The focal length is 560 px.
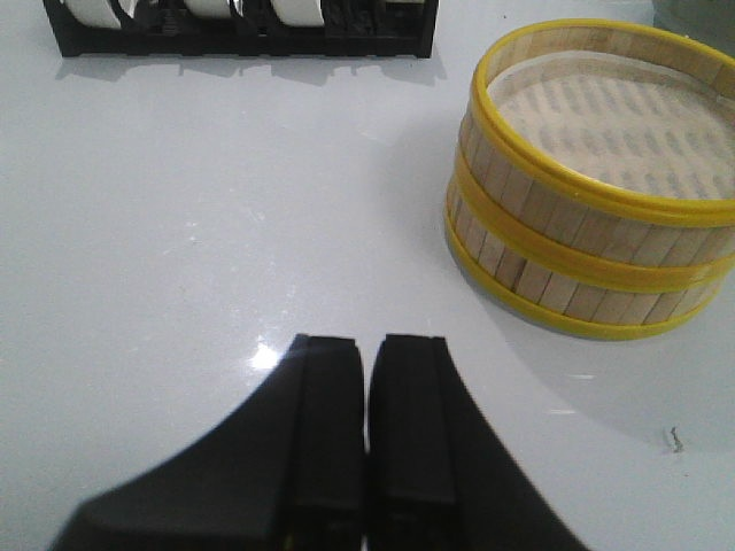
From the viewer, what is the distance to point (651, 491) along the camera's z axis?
12.78 inches

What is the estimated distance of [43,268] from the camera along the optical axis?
0.407 metres

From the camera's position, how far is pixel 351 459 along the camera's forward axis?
0.077 m

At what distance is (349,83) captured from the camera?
596 mm

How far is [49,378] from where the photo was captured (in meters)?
0.350

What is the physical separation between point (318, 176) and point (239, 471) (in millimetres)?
435

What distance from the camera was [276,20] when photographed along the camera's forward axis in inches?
24.12

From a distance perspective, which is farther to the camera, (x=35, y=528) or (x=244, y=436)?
(x=35, y=528)

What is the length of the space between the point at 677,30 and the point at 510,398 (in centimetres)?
55.9

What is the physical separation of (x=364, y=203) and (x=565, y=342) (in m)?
0.193

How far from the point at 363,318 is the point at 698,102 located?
0.308 metres

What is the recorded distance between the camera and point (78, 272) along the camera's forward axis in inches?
15.97

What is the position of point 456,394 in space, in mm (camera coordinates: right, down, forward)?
(14, 23, 92)

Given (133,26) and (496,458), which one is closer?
(496,458)

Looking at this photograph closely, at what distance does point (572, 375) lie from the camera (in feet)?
1.224

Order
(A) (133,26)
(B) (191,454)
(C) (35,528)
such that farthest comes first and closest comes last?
1. (A) (133,26)
2. (C) (35,528)
3. (B) (191,454)

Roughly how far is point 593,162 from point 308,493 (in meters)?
0.363

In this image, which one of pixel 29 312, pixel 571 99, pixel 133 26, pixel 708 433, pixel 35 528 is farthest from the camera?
pixel 133 26

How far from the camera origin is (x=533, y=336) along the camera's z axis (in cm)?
39.3

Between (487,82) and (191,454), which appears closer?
(191,454)

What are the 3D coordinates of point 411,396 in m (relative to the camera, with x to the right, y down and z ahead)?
(0.007, 0.024, 0.090)

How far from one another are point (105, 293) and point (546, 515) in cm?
38.5

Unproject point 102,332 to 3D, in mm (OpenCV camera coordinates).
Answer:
(-175, 54, 374)
